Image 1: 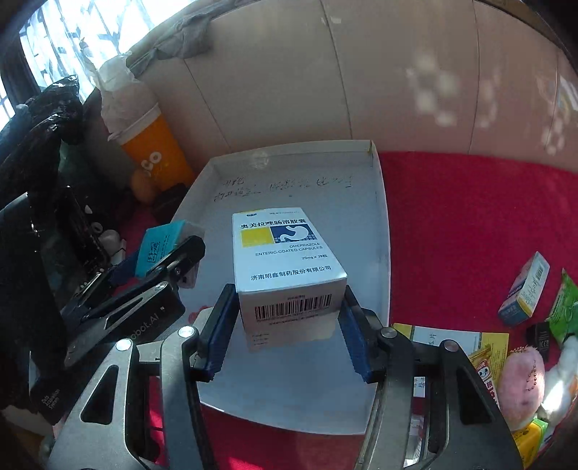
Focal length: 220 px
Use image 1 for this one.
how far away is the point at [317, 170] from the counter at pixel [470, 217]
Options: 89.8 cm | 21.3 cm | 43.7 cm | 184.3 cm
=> 21.3 cm
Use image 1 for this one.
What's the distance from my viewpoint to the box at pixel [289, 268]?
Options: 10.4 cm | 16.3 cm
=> 10.4 cm
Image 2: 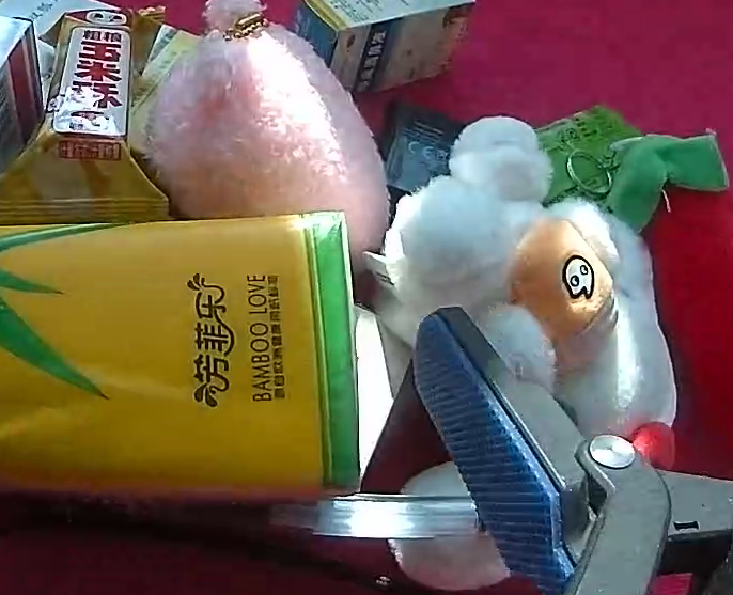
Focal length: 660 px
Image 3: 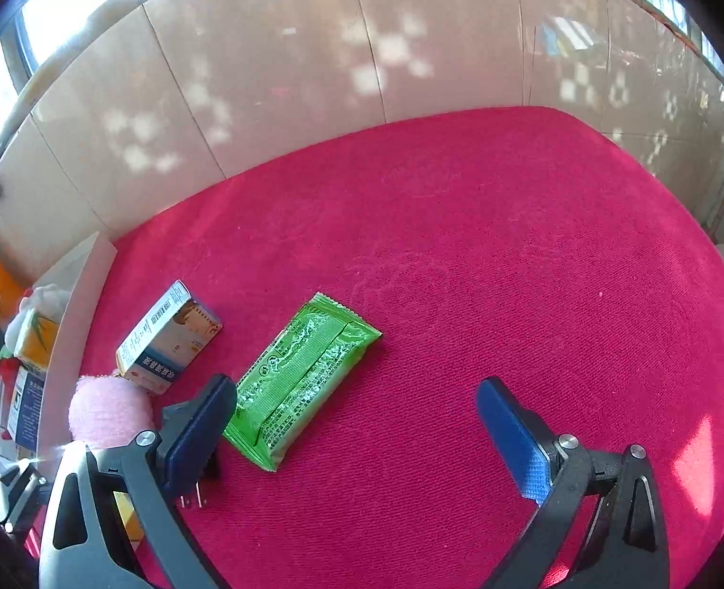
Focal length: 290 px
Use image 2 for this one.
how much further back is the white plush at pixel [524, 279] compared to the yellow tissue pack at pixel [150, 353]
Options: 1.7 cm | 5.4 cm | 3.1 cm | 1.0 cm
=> 3.1 cm
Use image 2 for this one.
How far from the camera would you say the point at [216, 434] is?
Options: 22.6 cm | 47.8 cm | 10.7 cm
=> 10.7 cm
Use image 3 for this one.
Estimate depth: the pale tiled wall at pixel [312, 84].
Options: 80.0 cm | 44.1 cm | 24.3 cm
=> 24.3 cm
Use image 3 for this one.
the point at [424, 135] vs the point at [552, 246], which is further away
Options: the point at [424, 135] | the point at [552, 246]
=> the point at [424, 135]
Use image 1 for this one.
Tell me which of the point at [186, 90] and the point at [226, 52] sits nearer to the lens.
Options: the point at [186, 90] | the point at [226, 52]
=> the point at [226, 52]
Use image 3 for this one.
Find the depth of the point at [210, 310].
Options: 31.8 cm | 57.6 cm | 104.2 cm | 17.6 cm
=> 17.6 cm
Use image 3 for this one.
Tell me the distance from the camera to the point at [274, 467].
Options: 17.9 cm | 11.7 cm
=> 11.7 cm
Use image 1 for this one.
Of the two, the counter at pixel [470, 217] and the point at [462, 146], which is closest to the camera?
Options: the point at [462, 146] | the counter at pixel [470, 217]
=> the counter at pixel [470, 217]
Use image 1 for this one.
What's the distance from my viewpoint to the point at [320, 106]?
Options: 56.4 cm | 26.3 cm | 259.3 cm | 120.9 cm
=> 26.3 cm
